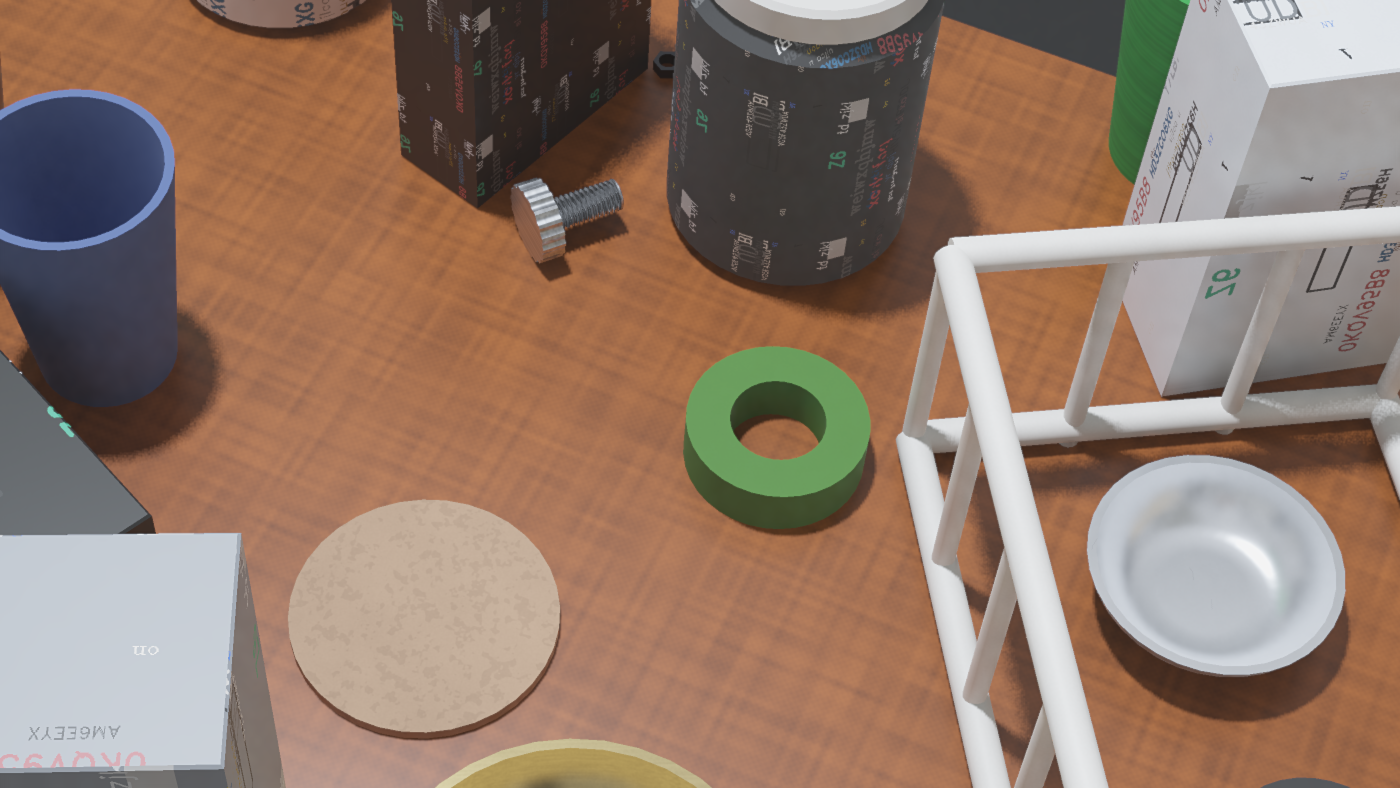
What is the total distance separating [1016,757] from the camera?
75.9 centimetres

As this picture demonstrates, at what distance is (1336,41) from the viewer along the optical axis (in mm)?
732

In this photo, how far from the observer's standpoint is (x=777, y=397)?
824 millimetres

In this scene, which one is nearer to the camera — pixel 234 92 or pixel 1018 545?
pixel 1018 545

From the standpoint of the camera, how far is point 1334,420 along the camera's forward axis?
83.7 cm

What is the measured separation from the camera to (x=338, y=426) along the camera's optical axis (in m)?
0.82

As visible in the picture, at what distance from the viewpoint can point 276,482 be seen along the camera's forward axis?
80.4cm

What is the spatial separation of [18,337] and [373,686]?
18.7cm

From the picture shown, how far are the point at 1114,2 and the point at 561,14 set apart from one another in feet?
4.05

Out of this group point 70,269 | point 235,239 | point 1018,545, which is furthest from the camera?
point 235,239

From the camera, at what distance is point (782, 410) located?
32.65 inches

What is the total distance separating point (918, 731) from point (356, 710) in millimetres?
174

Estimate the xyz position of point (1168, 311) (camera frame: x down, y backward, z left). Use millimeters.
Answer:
(-28, -826, -158)

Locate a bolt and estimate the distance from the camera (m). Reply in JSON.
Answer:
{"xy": [558, 213], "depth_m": 0.846}

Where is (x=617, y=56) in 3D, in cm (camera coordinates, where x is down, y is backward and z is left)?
(-12.4, -89.7, 3.0)

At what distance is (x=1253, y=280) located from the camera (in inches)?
31.46

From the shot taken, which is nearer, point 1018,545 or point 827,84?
point 1018,545

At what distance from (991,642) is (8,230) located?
340 millimetres
